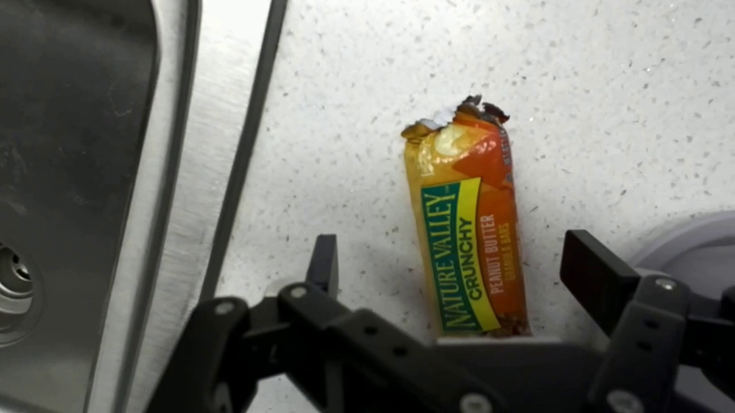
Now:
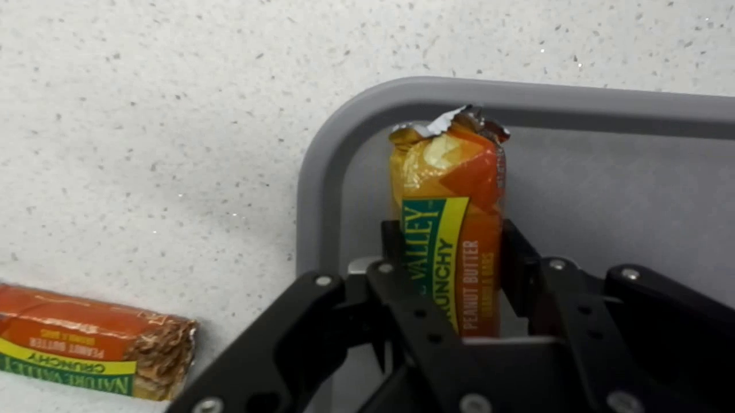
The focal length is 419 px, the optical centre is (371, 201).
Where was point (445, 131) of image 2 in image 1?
moved
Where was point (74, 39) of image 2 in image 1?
[357, 220]
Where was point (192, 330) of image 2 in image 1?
out of view
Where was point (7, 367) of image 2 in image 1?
out of view
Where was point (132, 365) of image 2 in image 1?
out of view
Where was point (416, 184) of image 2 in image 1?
moved
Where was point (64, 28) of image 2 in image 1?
[348, 212]
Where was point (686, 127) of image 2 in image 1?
out of view
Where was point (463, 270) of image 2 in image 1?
moved
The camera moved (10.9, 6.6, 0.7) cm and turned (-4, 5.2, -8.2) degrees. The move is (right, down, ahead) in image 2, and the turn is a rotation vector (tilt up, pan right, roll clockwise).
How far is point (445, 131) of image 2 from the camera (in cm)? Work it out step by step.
In image 1: it moved, so can't triangulate
Estimated depth ≈ 14.7 cm
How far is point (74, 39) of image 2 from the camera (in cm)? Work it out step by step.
In image 1: (357, 220)
Lens distortion: small
With the camera's turn undone = (357, 220) rotated by (4, -5.2, 8.2) degrees = (318, 186)
Shift in x = 318 − 74 = 244 px
Pixels from centre = 318 − 371 = -53 px
Depth = (focal length × move right − pixels from centre × move ahead) ÷ shift = (419 × 10.9 − (-53) × 0.7) ÷ 244 = (4567.1 − (-37.1)) ÷ 244 = 4604.2 ÷ 244 = 18.9 cm
